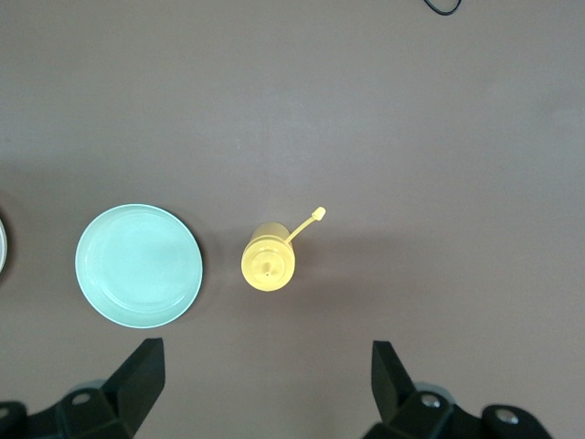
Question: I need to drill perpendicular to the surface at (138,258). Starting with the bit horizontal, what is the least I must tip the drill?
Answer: about 89°

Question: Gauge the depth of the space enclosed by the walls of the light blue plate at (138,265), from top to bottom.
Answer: about 0.7 in

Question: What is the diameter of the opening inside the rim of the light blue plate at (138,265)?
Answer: about 7.2 in

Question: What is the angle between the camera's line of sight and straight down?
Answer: about 6°

